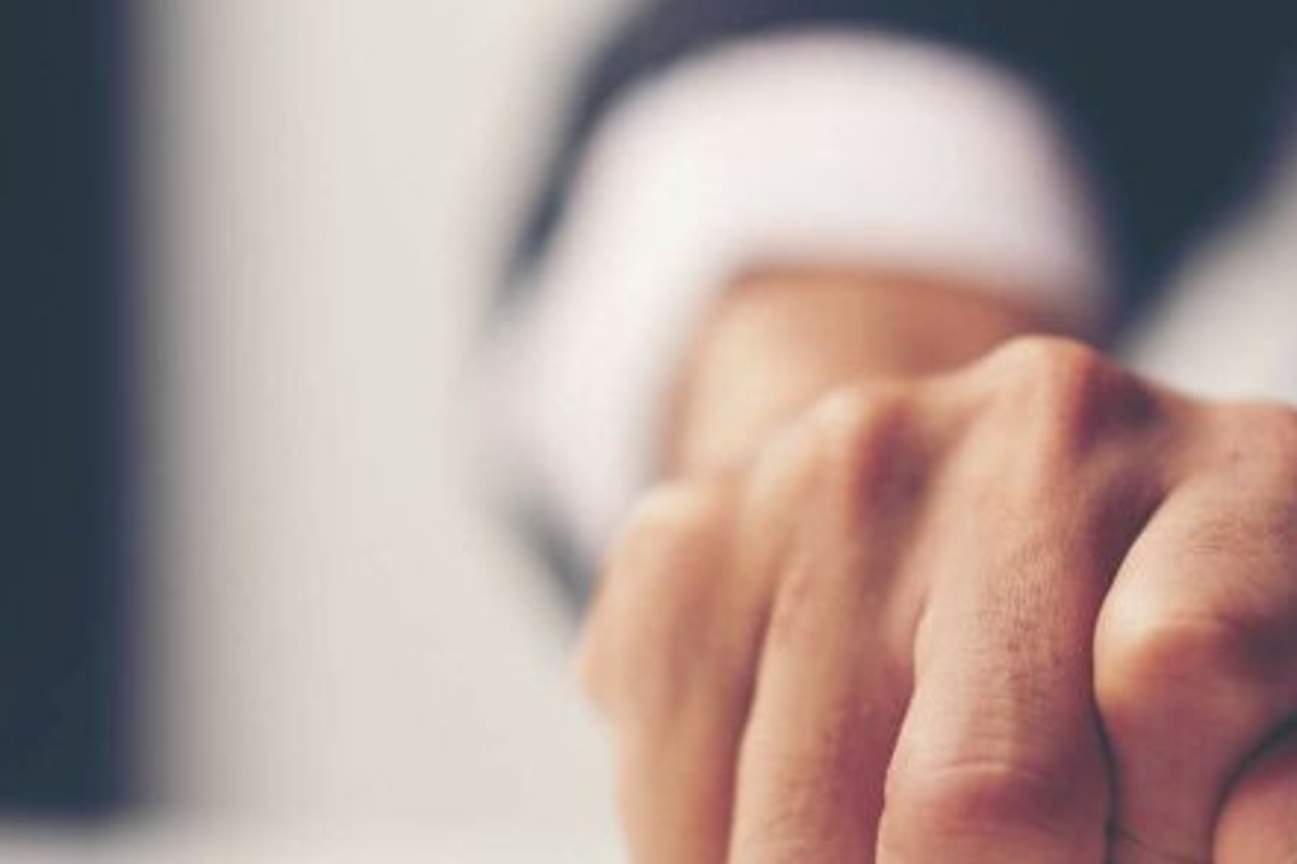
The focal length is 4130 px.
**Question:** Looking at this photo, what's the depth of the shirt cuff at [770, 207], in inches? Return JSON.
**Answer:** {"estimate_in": 21.7}

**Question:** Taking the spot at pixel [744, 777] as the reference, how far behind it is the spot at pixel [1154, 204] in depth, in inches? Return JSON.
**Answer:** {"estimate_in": 11.9}

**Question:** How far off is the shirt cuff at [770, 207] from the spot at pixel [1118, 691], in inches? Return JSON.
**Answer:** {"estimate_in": 9.9}

